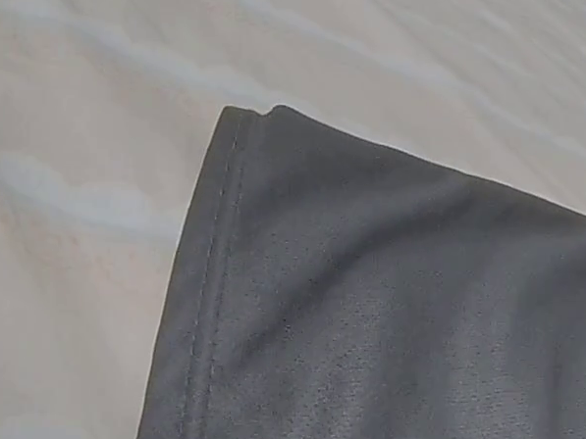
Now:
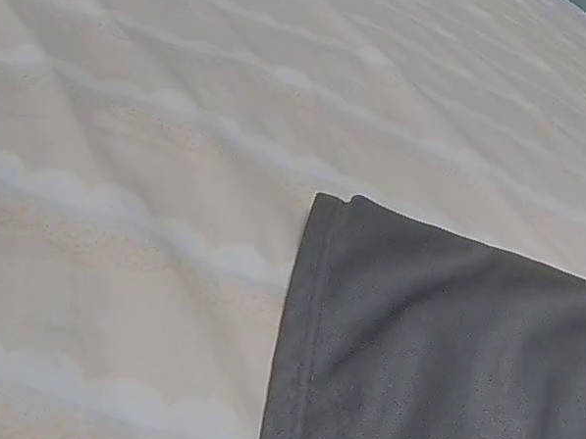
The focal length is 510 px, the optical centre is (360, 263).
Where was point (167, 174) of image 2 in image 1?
[16, 95]
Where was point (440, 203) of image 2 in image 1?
[400, 124]
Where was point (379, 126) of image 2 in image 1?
[319, 35]
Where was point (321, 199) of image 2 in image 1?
[229, 114]
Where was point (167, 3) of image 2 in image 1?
out of view
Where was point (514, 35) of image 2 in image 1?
out of view
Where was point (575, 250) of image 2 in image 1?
[569, 182]
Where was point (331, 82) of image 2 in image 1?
out of view
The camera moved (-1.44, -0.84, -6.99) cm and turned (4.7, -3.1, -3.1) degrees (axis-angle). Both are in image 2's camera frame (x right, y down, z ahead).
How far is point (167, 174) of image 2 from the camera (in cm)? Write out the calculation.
Match in image 1: (16, 95)
Lens distortion: too large to triangulate
Estimated depth ~ 22.6 cm
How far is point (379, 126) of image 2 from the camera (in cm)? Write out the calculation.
Match in image 1: (319, 35)
Lens distortion: too large to triangulate
Estimated depth ~ 33.5 cm
